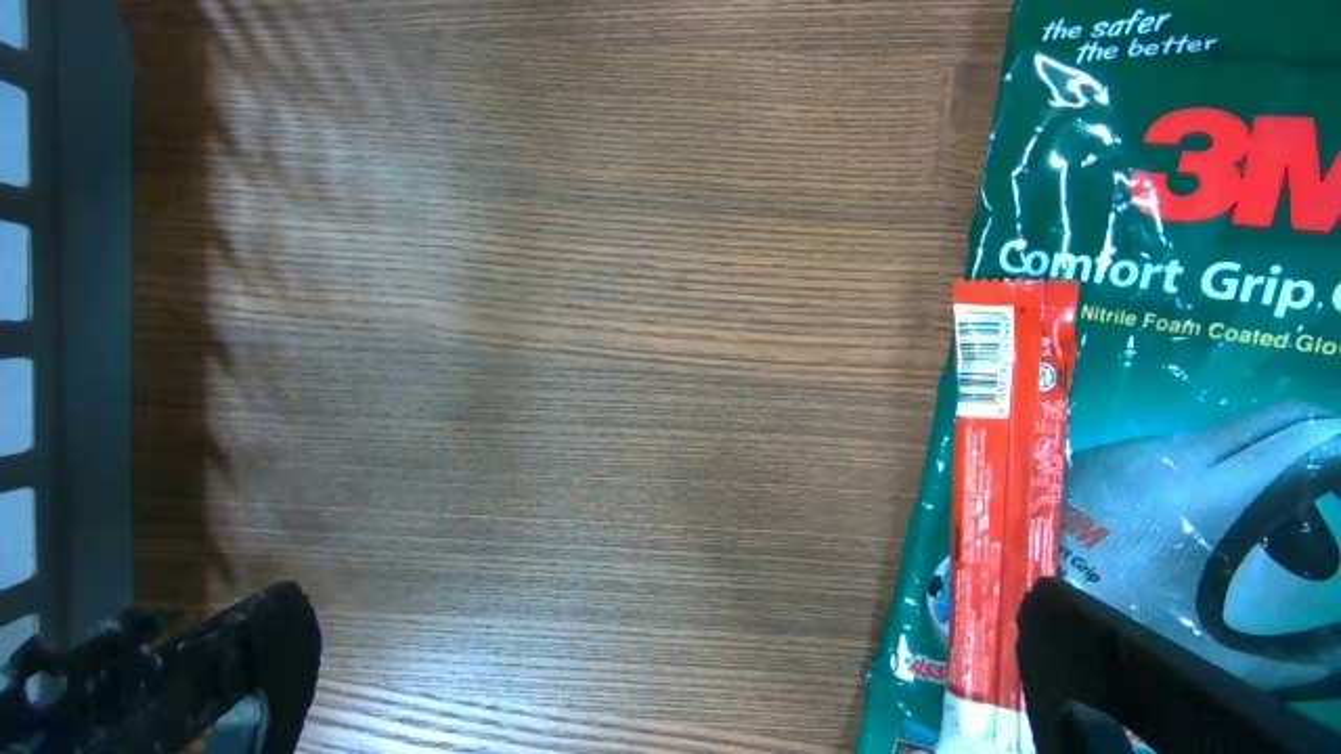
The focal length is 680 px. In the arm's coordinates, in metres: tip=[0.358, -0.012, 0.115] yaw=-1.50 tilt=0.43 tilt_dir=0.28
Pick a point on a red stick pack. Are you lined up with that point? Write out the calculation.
Red stick pack: at (1013, 313)
Where the gripper would land: (706, 470)
Error right in the picture ≈ 0.087 m
Error up in the picture ≈ 0.050 m
Picture right, in the arm's axes = (cos(yaw), sin(yaw)) = (cos(-1.50), sin(-1.50)) = (0.071, -0.997)
Picture up, in the arm's axes = (-sin(yaw), cos(yaw)) = (0.997, 0.071)
Move = error right × picture right + error up × picture up = 0.087 × (0.071, -0.997) + 0.050 × (0.997, 0.071) = (0.056, -0.083) m
New position = tip + move = (0.358, -0.012) + (0.056, -0.083) = (0.414, -0.095) m
Length of the move = √(0.056² + (-0.083)²) = 0.100 m
Lined up (within 0.02 m)? 0.100 ≥ 0.02, so no
